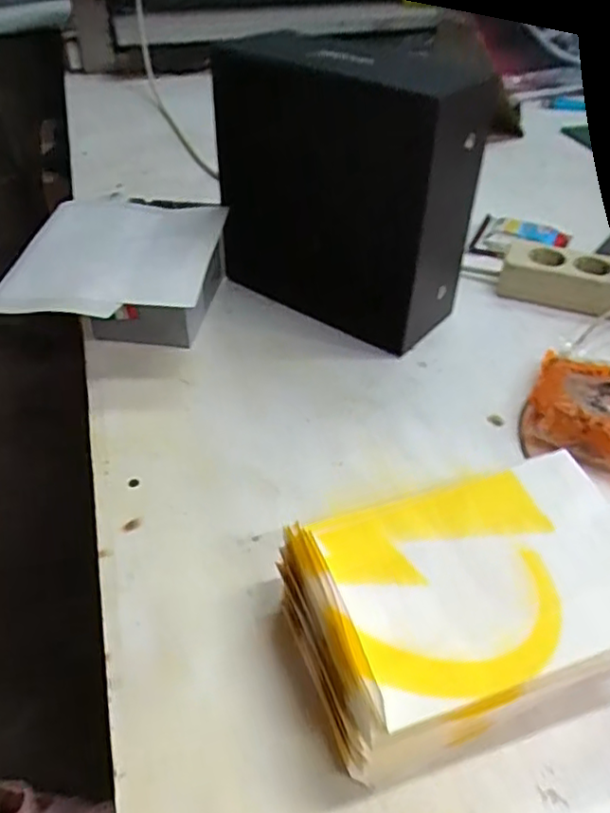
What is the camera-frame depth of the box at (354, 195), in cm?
56.4
